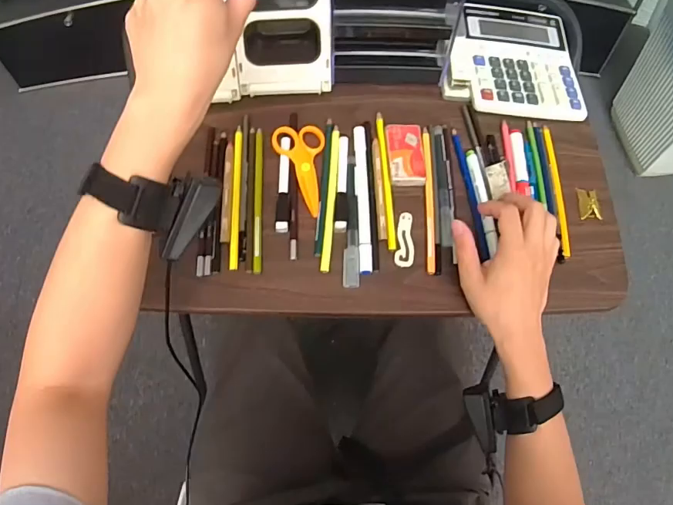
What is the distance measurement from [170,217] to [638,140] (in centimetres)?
149.6

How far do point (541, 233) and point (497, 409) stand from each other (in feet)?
0.571

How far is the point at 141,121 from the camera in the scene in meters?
0.288

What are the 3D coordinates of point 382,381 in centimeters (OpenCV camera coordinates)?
(6.6, 17.8, 63.7)

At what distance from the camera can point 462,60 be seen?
53.2 cm

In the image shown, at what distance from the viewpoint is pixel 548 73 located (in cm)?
53.4

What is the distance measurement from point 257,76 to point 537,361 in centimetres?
42.0

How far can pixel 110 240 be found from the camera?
11.29 inches

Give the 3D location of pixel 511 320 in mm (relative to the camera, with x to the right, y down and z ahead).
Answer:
(160, 61, 409)

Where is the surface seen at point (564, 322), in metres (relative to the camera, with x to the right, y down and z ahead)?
(0.626, 0.187, 1.170)

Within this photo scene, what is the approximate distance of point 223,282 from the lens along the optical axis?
17.66 inches

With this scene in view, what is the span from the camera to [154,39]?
0.889ft

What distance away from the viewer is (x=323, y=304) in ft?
1.449

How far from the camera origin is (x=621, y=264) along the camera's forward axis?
1.541ft

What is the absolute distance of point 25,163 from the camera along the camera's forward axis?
4.294 ft

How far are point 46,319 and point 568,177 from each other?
1.761 ft
